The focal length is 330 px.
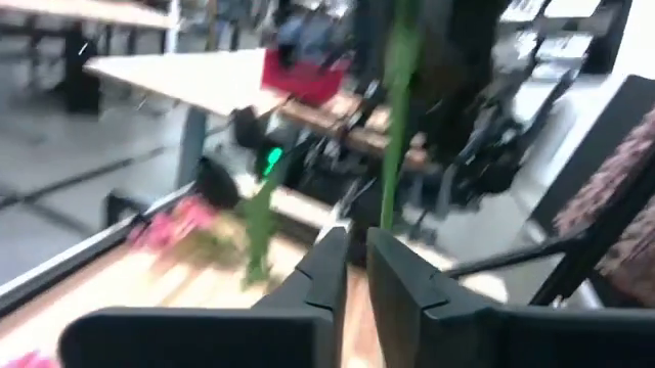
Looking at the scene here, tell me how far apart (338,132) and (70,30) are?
274.3 cm

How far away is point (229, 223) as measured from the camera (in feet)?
2.206

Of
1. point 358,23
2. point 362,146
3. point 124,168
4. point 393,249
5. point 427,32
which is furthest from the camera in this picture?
point 124,168

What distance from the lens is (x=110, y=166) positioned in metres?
2.424

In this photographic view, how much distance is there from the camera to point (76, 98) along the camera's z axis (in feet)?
9.583

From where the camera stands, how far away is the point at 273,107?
1713 millimetres

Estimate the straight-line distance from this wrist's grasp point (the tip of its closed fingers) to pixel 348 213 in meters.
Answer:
0.761

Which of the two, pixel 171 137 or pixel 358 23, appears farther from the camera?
pixel 171 137

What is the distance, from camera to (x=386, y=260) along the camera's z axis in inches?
3.14

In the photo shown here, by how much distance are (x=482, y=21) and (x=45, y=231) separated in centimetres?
222.7

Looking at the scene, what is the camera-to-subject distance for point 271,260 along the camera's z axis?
63.1cm

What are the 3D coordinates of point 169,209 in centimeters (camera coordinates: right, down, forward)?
(-30.5, 4.2, 62.8)

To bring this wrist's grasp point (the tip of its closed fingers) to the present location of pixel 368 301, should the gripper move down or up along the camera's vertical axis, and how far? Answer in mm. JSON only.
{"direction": "down", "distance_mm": 192}

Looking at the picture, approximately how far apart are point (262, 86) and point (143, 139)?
159.8cm

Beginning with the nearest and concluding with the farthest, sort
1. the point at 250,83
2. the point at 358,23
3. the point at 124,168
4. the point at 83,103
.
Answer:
the point at 358,23, the point at 250,83, the point at 124,168, the point at 83,103

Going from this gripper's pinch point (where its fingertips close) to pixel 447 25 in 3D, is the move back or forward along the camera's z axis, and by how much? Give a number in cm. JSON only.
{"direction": "forward", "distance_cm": 2.3}

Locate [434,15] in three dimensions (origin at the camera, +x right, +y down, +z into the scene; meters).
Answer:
(0.038, -0.062, 0.120)

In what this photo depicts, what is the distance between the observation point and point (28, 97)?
2962 millimetres

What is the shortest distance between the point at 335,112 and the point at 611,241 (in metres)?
1.574

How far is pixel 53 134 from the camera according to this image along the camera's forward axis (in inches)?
101.15

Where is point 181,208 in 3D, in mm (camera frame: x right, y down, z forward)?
(-279, 40, 622)

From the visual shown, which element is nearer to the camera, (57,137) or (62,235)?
(62,235)

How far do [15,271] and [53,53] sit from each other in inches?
104.51

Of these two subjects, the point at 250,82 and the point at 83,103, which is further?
the point at 83,103

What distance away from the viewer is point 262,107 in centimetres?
164.2

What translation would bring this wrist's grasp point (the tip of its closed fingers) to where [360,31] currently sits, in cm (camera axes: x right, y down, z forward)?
(0.5, -9.6, 5.4)

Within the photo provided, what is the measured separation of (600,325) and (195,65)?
228.4cm
